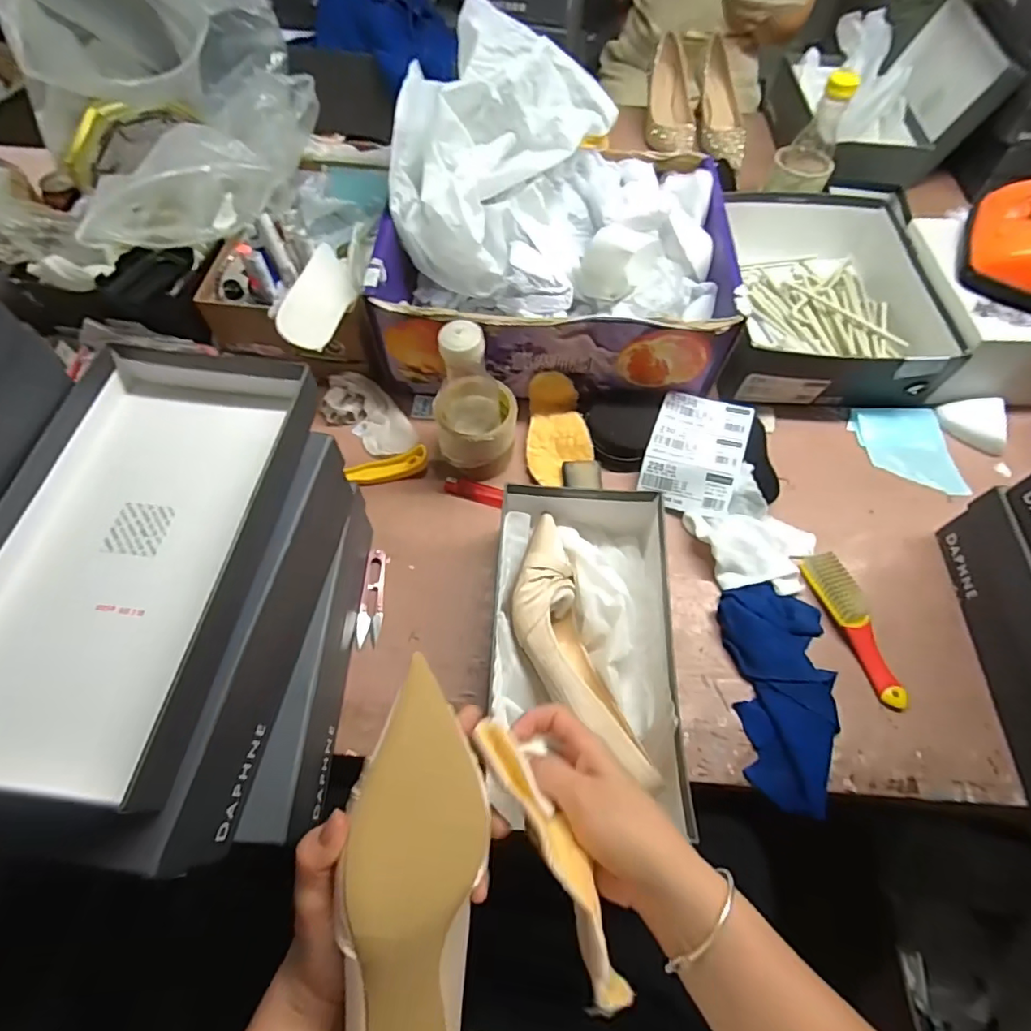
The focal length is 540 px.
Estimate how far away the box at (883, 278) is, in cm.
73.1
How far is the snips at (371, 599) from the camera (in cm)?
55.8
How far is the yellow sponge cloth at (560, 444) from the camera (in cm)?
63.1
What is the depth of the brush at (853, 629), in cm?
53.7
